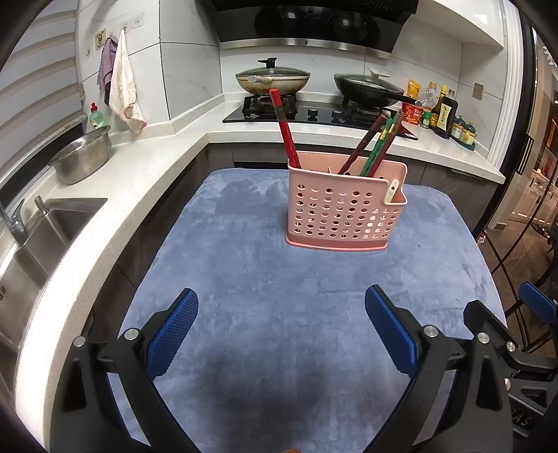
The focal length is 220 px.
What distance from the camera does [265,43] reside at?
0.786 meters

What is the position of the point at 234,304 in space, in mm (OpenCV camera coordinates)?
(-64, 111, 286)

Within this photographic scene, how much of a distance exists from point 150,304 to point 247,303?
158 mm

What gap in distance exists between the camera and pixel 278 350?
24.0 centimetres

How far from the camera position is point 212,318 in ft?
0.884

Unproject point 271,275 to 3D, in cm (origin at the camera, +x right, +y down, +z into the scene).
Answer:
(-1.3, 7.5, 32.3)

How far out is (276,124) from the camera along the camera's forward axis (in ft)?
2.242

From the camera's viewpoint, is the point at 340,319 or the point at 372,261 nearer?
the point at 340,319

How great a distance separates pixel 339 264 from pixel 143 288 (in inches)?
12.97

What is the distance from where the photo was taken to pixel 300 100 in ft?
3.348

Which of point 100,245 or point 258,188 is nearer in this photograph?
point 100,245

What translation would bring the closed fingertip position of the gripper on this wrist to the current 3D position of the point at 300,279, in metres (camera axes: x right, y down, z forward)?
(0.031, 0.046, 0.186)

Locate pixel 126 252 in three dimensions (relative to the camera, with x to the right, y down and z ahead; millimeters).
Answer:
(-305, 52, 347)

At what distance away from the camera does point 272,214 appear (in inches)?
16.58

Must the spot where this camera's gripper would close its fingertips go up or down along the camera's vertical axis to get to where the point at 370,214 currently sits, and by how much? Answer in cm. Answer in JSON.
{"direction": "up", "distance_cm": 5.2}

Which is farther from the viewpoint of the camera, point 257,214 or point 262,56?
point 262,56

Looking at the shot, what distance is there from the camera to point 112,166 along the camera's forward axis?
1.660 feet

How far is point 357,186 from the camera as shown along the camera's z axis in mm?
266

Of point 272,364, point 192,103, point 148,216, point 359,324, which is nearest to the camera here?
point 272,364

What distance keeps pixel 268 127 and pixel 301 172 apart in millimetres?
466

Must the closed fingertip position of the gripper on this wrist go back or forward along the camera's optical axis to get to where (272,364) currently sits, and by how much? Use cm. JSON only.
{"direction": "forward", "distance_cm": 9.6}

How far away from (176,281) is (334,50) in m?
1.223

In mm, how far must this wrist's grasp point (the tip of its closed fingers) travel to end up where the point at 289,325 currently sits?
166

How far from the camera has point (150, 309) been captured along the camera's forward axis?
10.61 inches

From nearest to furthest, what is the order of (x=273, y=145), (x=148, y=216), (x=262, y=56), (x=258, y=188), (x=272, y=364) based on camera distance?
1. (x=272, y=364)
2. (x=148, y=216)
3. (x=258, y=188)
4. (x=273, y=145)
5. (x=262, y=56)

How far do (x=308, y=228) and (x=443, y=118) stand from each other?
1.017 m

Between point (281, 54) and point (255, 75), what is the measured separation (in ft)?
1.296
